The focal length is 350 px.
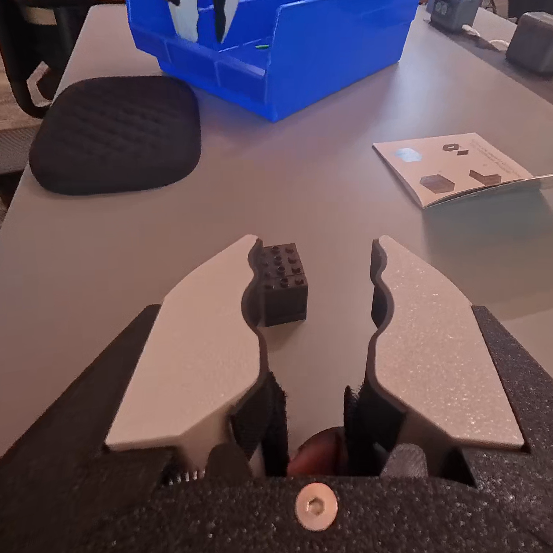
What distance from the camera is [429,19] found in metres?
0.61

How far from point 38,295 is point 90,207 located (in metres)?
0.08

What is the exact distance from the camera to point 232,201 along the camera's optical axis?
280 millimetres

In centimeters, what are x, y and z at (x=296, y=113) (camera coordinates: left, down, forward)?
(-2.5, -17.9, 37.5)

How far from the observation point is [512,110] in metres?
0.38

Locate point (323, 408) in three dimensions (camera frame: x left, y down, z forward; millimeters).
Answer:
(-25, 64, 176)

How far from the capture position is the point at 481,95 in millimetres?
405

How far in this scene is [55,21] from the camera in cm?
92.7

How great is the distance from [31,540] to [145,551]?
1.9 centimetres

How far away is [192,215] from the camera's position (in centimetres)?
27.0

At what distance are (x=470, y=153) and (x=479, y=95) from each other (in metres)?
0.16

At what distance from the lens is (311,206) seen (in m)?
0.27

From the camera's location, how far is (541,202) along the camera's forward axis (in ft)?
0.89

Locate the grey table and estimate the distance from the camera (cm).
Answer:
(220, 197), 28.4 cm

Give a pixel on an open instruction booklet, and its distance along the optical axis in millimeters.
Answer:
(448, 167), 299 millimeters

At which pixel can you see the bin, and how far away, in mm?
[335,41], 344 mm
